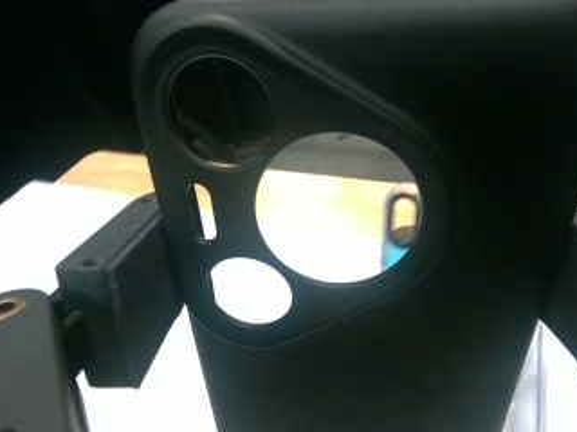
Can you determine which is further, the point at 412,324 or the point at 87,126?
the point at 87,126

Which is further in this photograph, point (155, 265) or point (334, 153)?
point (334, 153)

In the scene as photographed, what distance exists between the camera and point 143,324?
0.258ft

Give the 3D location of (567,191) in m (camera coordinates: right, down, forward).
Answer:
(0.052, -0.005, 0.068)

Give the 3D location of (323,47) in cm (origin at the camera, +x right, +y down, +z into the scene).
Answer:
(0.6, -2.7, 6.3)

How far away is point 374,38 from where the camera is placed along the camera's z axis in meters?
0.061

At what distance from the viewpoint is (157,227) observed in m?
0.082

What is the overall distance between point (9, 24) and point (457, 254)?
1.366 metres

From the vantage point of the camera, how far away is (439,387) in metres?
0.090

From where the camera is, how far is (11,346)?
0.061 m

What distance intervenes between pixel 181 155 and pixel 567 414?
27.6cm

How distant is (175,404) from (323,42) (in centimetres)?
30.8

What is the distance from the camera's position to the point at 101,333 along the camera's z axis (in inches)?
2.86

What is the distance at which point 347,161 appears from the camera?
4.626 ft

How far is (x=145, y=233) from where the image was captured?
79 mm

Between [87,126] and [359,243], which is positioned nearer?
[359,243]

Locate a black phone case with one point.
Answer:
(390, 224)

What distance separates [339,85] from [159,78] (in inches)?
1.22
